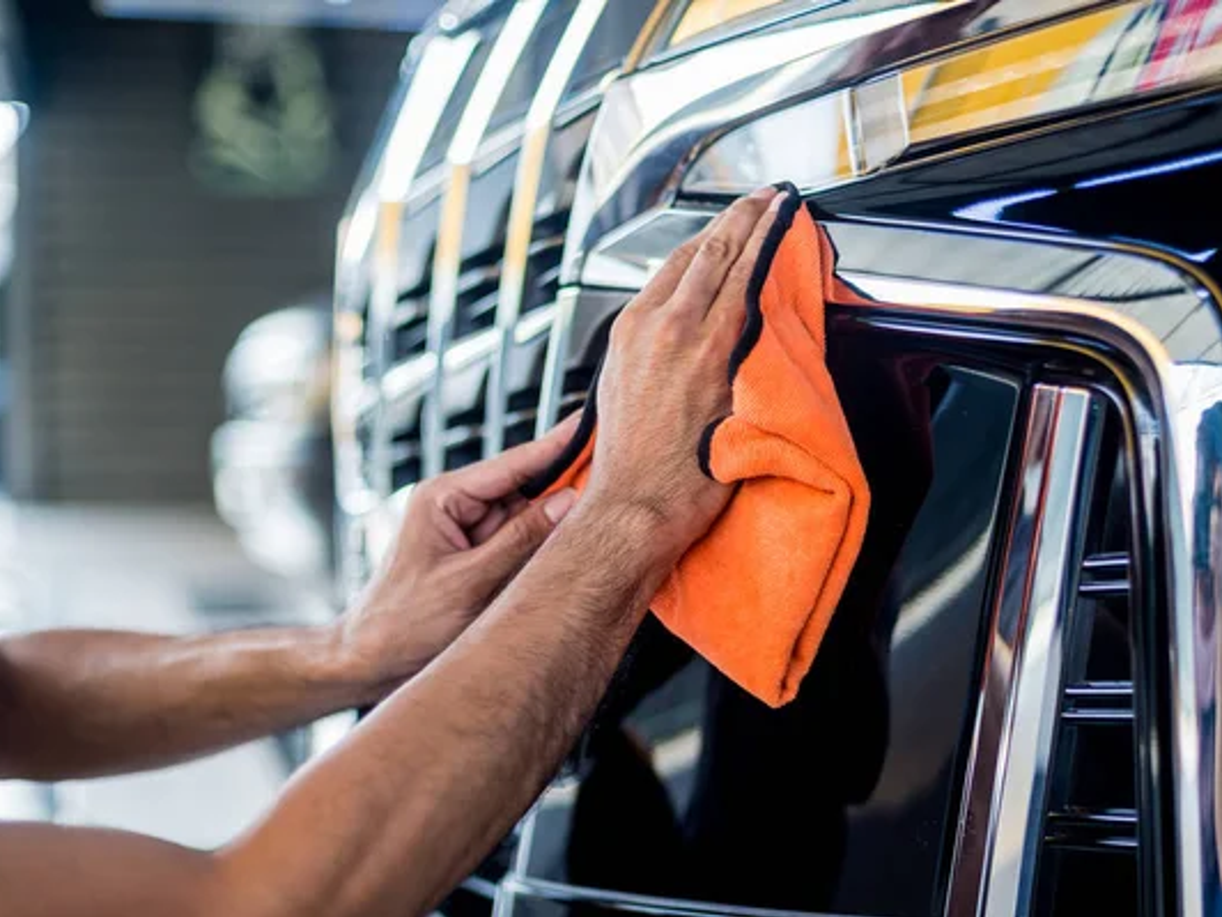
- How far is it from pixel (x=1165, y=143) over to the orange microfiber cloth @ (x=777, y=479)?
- It's about 25.9 cm.
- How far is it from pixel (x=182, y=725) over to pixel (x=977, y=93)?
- It's about 75.6 cm.
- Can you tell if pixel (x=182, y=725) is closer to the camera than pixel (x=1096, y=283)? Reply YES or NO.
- NO
